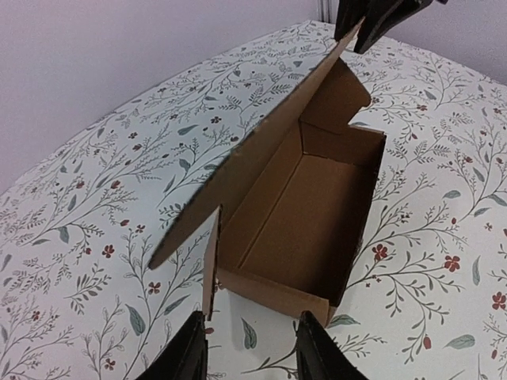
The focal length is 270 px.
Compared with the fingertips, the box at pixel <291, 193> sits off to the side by 0.04 m right.
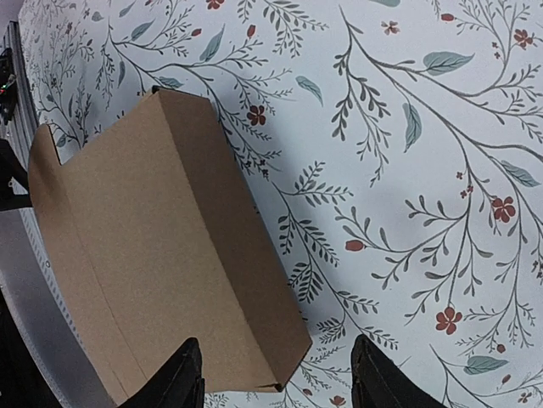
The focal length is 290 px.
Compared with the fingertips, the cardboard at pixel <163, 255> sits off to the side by 0.06 m left.
